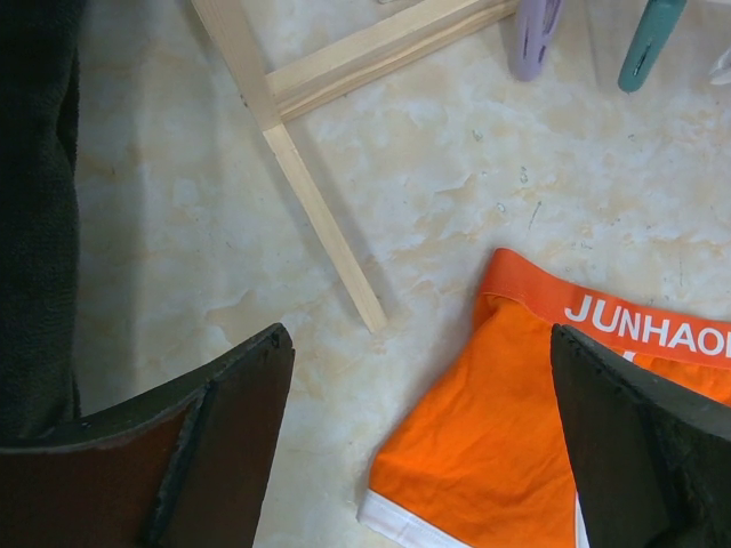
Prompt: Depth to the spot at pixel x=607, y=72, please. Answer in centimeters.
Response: around 30.3 cm

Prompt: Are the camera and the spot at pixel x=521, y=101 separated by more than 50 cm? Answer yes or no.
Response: no

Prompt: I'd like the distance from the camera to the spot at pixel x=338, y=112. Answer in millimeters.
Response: around 297 mm

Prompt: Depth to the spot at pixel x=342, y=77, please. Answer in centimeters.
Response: around 27.3 cm

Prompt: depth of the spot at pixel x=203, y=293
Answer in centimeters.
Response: around 29.0 cm

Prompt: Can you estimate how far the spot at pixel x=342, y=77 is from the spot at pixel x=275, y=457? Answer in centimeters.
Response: around 21.7 cm

